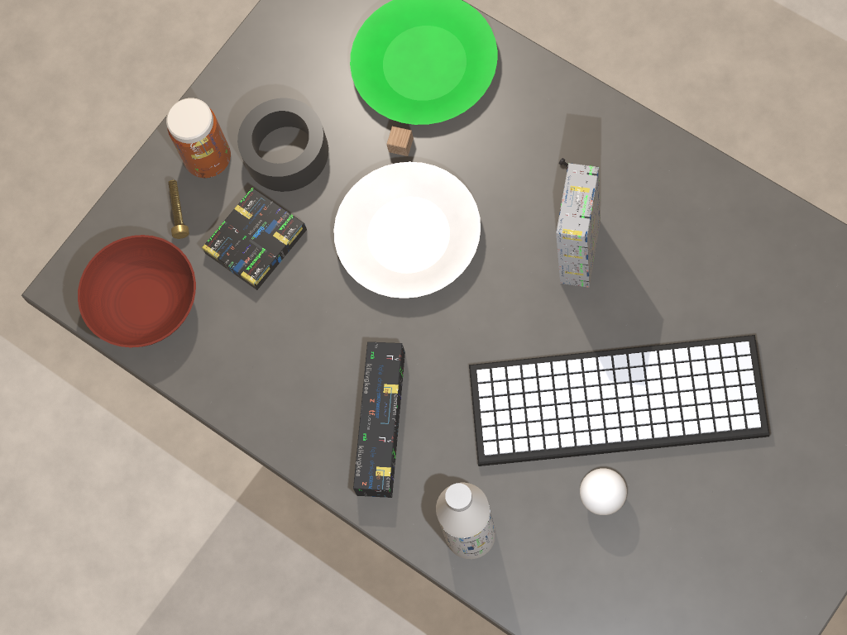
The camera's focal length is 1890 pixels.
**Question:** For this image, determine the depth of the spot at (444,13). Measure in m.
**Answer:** The camera is 2.55 metres from the spot at (444,13).

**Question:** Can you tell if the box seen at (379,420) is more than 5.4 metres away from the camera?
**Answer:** no

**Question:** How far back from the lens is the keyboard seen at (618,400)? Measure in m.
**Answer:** It's 2.34 metres away.

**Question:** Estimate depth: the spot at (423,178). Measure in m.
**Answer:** The camera is 2.47 metres from the spot at (423,178).

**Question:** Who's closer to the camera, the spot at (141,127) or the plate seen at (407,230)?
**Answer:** I'd say the plate seen at (407,230).

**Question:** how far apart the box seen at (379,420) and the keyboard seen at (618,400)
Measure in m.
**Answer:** It comes to 0.30 metres.

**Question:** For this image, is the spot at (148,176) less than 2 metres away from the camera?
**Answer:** no

